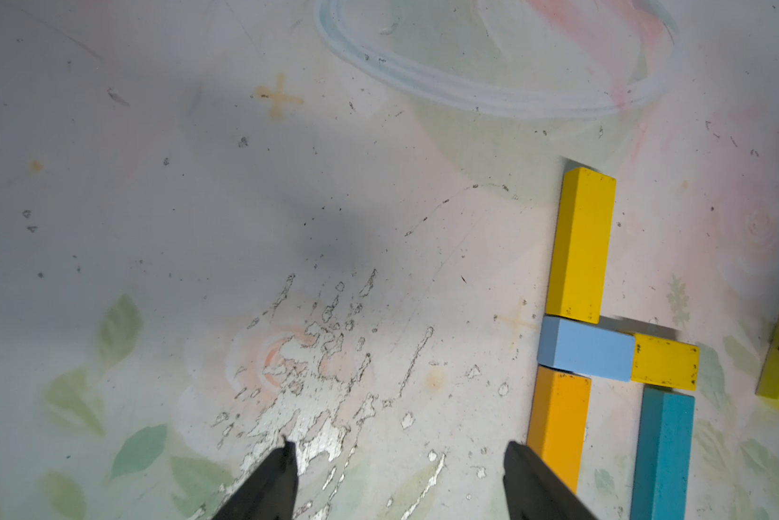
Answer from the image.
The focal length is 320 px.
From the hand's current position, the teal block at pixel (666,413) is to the right.
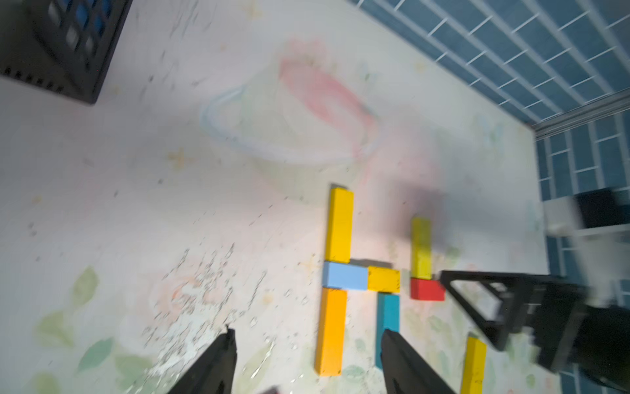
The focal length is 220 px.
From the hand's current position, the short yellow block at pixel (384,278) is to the right.
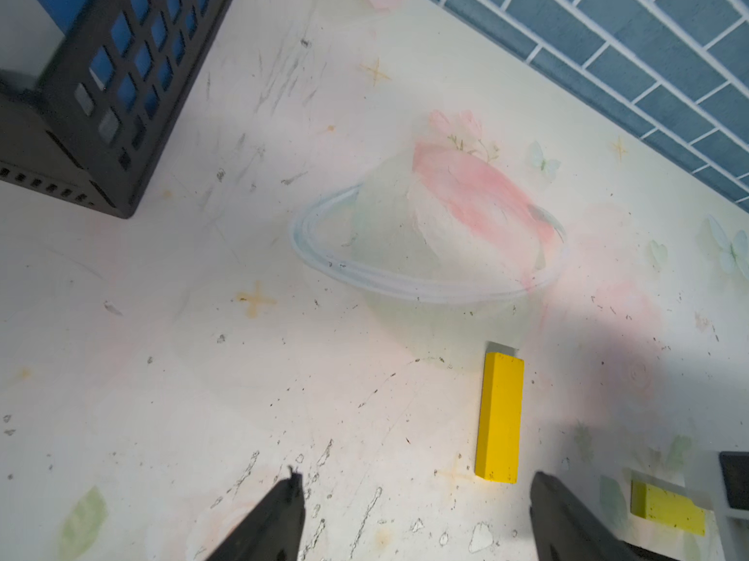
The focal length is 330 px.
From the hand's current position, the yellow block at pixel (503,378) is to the right.
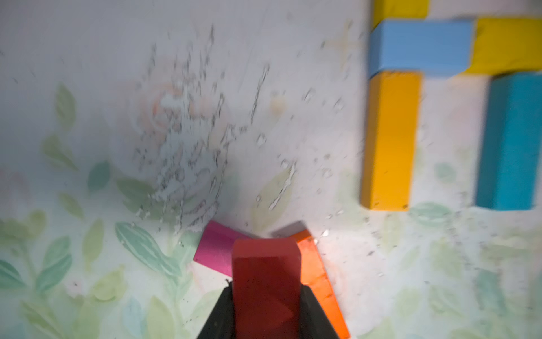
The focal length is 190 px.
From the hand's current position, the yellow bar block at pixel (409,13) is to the right.
